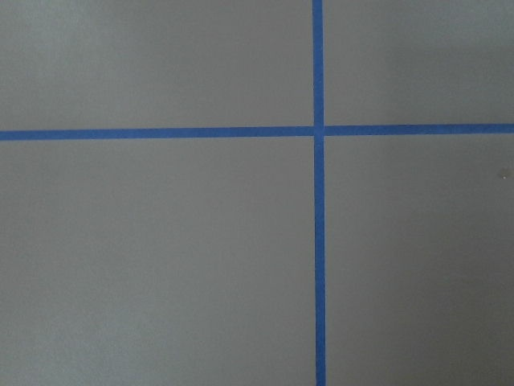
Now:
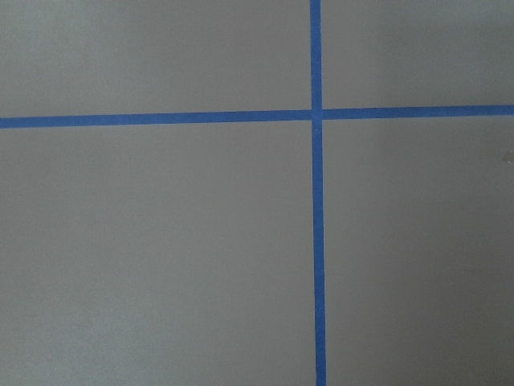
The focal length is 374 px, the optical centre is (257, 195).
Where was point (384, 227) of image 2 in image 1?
[382, 239]
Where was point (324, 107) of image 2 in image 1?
[325, 124]
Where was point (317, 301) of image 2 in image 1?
[317, 310]
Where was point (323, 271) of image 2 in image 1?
[323, 281]
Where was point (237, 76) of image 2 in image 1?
[243, 93]
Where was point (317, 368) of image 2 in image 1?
[316, 375]
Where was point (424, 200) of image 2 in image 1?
[421, 214]
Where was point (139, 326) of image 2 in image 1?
[145, 331]
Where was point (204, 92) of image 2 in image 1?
[211, 108]
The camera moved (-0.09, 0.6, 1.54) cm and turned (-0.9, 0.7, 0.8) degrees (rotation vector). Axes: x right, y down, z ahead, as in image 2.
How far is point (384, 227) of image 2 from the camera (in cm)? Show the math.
In image 1: (382, 239)
Lens distortion: small
With the camera's turn undone = (382, 239) rotated by (0.9, -0.7, -0.8) degrees = (377, 231)
Shift in x = 377 − 384 = -7 px, too small to triangulate
Depth ≈ 36.0 cm
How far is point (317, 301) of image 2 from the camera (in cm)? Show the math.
In image 1: (317, 310)
Lens distortion: small
With the camera's turn undone = (317, 310) rotated by (0.9, -0.7, -0.8) degrees = (314, 303)
Shift in x = 314 − 317 = -3 px, too small to triangulate
Depth ≈ 36.5 cm
